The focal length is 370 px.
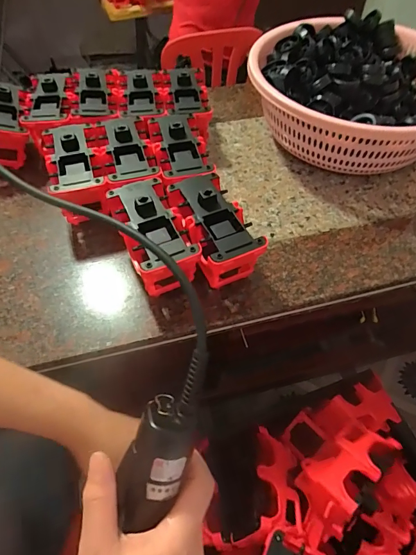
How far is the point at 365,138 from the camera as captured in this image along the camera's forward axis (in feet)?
1.821

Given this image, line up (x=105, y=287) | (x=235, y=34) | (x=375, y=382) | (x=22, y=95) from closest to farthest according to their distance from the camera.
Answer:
1. (x=105, y=287)
2. (x=22, y=95)
3. (x=375, y=382)
4. (x=235, y=34)

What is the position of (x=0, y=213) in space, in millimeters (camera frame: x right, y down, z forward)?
(-337, -105, 602)

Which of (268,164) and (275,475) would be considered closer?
(275,475)

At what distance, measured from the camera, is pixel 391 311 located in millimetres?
1019

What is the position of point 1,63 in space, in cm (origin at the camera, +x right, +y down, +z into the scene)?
(-106.2, -110.0, 187.3)

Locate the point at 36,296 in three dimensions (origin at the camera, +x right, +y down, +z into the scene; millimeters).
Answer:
(-236, 25, 515)

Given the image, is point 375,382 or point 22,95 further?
point 375,382

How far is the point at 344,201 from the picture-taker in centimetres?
64.4

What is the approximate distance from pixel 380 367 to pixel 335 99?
2.881ft

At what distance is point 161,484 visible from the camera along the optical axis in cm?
23.6

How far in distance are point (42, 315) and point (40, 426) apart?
0.180 meters

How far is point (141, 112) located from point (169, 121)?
2.50 inches

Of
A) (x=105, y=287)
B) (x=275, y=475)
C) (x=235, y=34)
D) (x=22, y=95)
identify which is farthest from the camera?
(x=235, y=34)

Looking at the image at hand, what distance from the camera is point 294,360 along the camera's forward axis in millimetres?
1049

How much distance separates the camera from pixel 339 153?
60.9 cm

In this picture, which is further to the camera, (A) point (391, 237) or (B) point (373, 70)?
(B) point (373, 70)

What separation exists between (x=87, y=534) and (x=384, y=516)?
59.3 centimetres

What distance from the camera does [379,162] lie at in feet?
2.030

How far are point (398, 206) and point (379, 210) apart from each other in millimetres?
39

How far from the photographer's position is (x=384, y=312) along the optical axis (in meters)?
1.019

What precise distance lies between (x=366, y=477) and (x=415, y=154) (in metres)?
0.516

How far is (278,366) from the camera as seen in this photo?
1.052m
